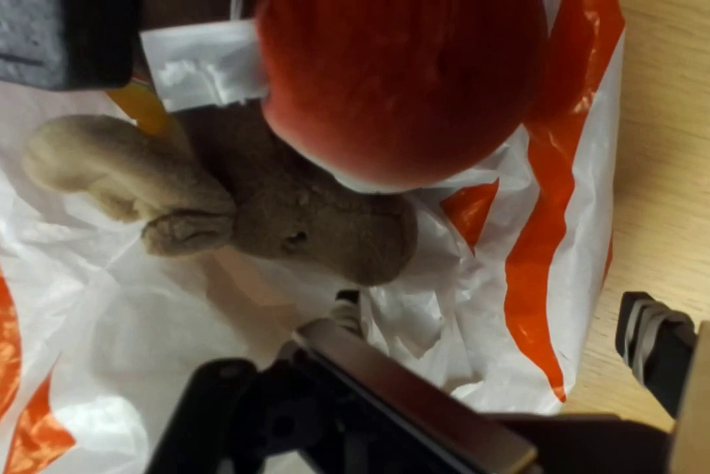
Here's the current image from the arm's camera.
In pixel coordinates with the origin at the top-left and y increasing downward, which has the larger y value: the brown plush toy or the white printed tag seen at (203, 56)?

The brown plush toy

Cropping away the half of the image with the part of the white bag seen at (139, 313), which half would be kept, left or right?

Right

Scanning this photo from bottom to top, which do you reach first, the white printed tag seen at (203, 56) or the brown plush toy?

The brown plush toy

